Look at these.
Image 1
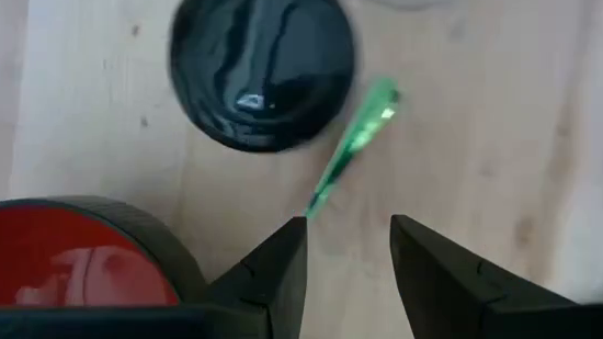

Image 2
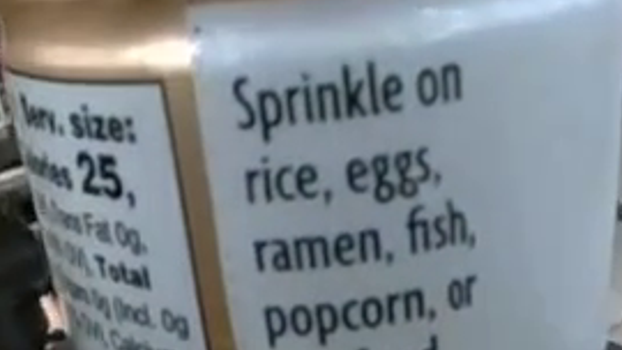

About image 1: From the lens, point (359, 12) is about one hundred seventy-seven millimetres away.
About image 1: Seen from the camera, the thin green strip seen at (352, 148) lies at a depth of one hundred eighty-two millimetres.
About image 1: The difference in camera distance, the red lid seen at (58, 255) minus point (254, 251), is seventy millimetres.
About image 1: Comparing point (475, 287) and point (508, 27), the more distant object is point (508, 27).
